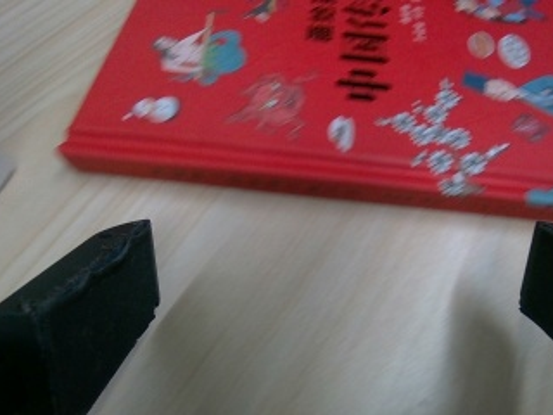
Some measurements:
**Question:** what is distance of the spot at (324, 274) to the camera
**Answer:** It's 10.7 cm away.

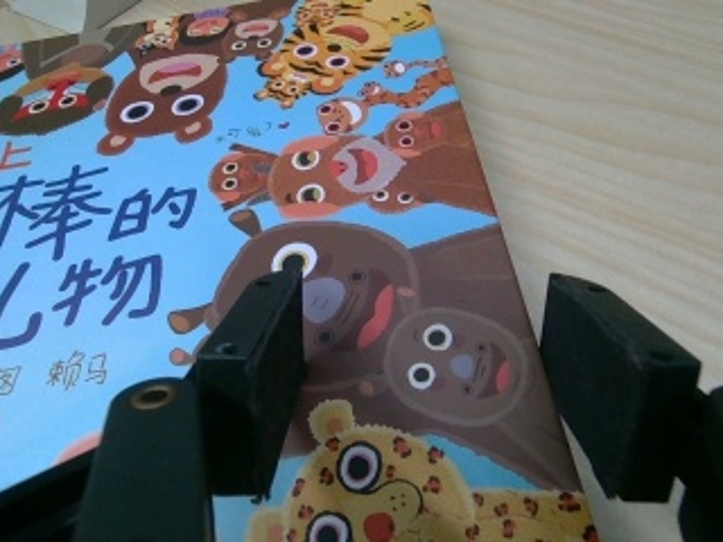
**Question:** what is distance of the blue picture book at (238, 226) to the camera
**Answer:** It's 13.5 cm away.

